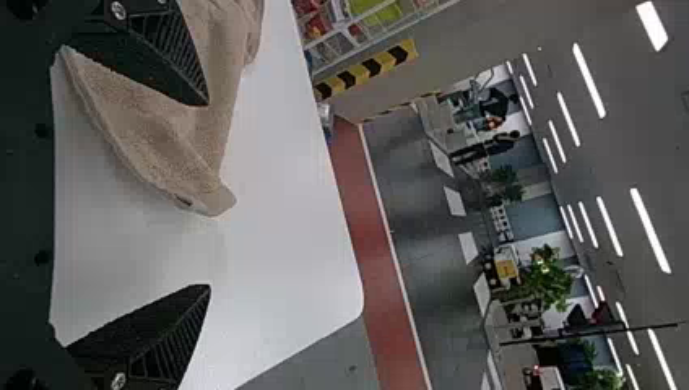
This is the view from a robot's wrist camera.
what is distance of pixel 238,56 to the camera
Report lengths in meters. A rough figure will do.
Approximately 0.4 m.

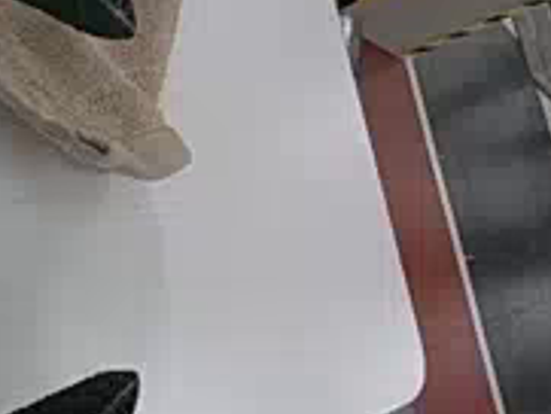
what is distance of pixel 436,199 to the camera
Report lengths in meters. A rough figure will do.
Approximately 3.0 m.

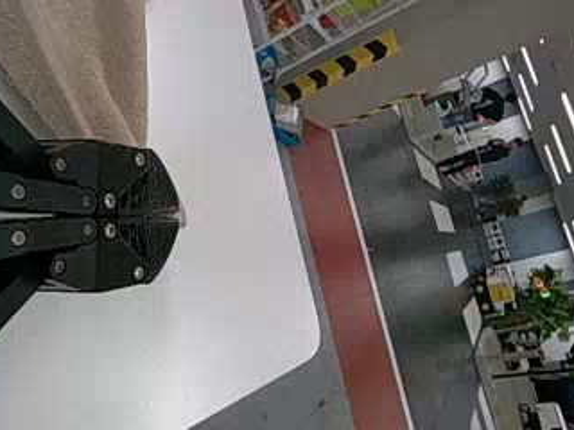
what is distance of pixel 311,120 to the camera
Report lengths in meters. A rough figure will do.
Approximately 2.9 m.

